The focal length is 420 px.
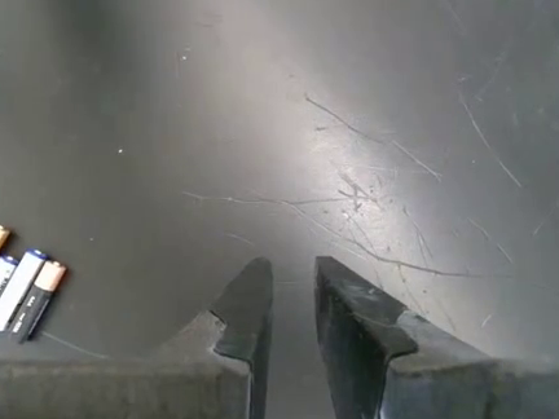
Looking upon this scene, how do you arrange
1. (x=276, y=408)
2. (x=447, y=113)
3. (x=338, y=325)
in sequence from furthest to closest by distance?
1. (x=447, y=113)
2. (x=276, y=408)
3. (x=338, y=325)

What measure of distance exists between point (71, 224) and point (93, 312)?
50 mm

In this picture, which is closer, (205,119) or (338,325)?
(338,325)

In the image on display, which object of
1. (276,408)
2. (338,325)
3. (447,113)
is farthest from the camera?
(447,113)

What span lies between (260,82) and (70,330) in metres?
0.170

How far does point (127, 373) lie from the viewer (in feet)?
0.117

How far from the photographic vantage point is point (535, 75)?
0.769ft

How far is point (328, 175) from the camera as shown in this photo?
0.744 ft

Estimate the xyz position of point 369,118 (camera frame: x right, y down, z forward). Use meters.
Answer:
(0.048, -0.050, 0.232)

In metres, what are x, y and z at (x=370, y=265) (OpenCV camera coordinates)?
(0.046, 0.028, 0.217)

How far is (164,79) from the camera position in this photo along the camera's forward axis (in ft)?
0.790

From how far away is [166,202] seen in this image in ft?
0.742

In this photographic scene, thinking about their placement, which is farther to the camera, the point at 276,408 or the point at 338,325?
the point at 276,408

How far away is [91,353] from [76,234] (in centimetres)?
6.4

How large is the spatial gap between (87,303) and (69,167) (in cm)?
7.8

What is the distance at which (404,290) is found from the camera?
21.4 cm

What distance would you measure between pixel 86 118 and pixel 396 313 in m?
0.222

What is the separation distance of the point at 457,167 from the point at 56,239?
0.719 ft

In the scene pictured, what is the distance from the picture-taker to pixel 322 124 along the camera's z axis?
0.232 meters

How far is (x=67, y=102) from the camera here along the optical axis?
24.0 centimetres

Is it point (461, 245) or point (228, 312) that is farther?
point (461, 245)

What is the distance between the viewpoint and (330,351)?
0.090 m

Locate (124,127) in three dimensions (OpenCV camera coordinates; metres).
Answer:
(-0.089, -0.047, 0.235)
